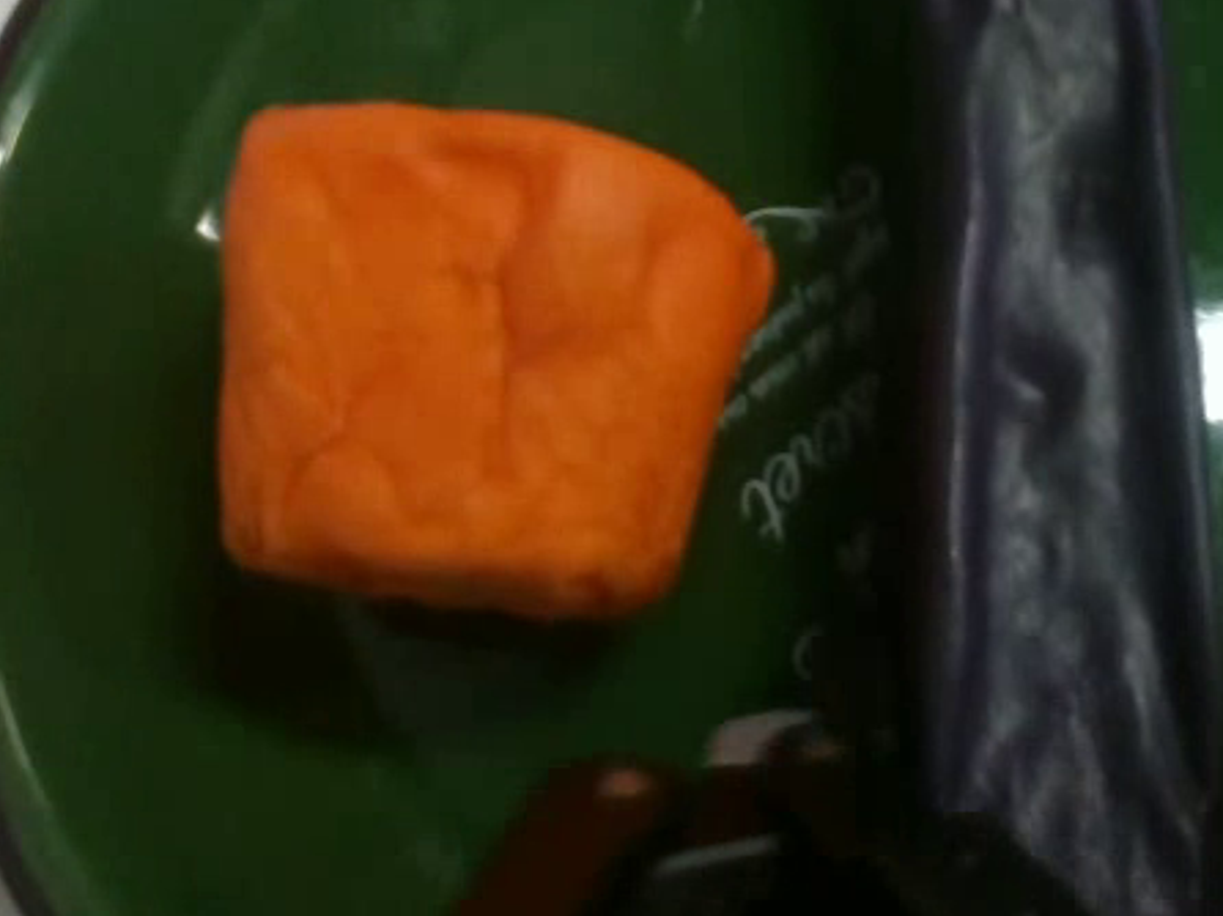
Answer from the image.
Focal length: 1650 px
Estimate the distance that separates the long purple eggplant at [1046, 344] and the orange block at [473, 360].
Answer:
It comes to 60 millimeters.
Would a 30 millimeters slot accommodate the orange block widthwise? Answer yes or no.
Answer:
No
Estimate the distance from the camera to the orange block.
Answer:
About 173 millimeters.
